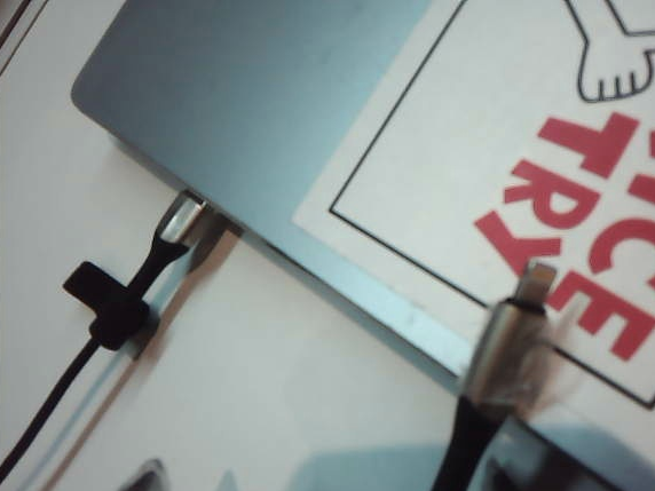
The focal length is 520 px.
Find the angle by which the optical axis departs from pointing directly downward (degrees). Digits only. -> 39
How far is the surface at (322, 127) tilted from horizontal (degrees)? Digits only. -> 1
